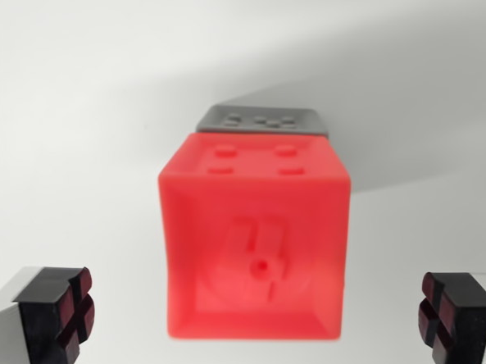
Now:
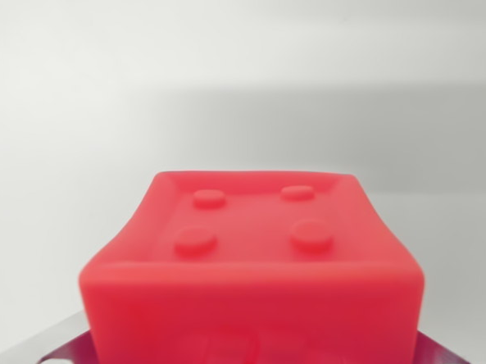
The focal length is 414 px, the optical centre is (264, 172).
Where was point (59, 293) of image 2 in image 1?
[132, 224]
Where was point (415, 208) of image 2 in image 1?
out of view
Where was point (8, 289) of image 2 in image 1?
[79, 232]
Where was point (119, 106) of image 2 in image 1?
out of view
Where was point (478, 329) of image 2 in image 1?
out of view
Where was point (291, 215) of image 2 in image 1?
moved
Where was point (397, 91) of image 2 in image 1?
out of view
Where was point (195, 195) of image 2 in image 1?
moved
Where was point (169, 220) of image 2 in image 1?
moved
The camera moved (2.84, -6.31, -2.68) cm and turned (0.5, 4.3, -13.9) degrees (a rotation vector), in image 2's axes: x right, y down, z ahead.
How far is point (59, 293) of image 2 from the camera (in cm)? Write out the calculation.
Same point in image 1: (132, 224)
Lens distortion: small
Corrected for the turn = (132, 224) rotated by (-0.5, -4.3, 13.9) degrees = (88, 191)
Shift in y = 191 - 293 = -102 px
Pixels from centre = 191 - 172 = 19 px
Depth = (focal length × move down - pixels from centre × move ahead) / shift = (414 × (-6.31) - 19 × (-2.68)) / (-102) = (-2612.34 - (-50.92)) / (-102) = -2561.42 / (-102) = 25.1 cm
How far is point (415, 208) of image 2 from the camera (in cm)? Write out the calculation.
Same point in image 1: out of view, so can't triangulate
Depth ≈ 23.5 cm
